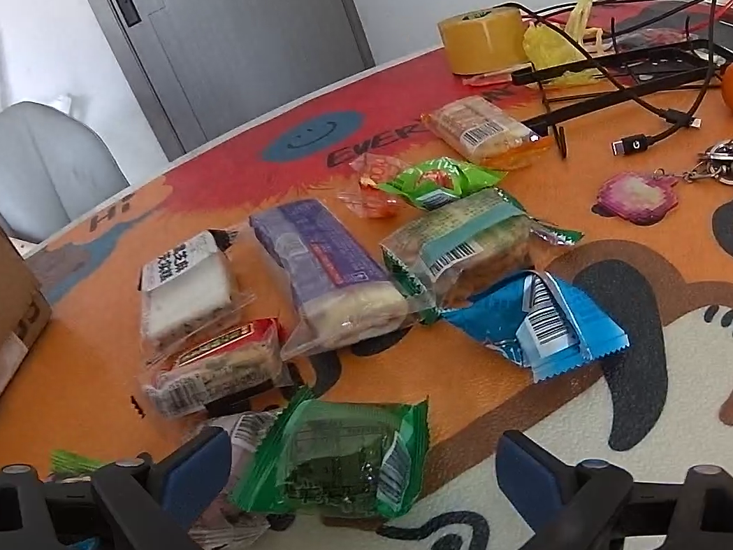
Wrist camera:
* **the green pack at [328, 456] z distance from camera:** 6 inches
* **the green pack at [328, 456] major axis length:** 2 inches
